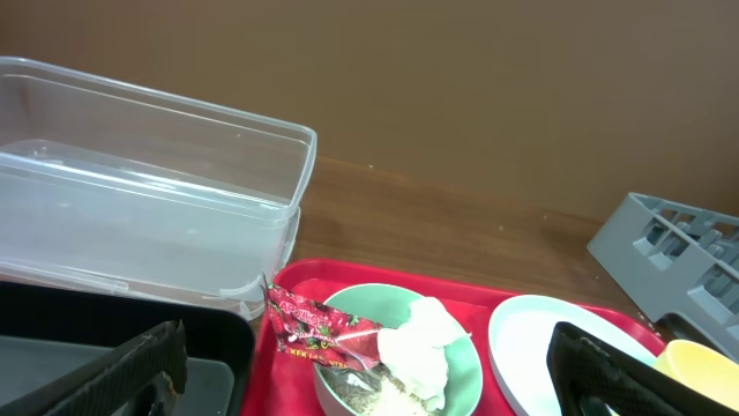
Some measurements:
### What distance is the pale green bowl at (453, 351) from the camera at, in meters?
0.279 m

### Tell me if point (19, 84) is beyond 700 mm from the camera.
no

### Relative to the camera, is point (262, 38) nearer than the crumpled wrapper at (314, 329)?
no

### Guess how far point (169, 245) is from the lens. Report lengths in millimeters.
285 mm

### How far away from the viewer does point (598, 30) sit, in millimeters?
520 mm

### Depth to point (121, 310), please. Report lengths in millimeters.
238 mm

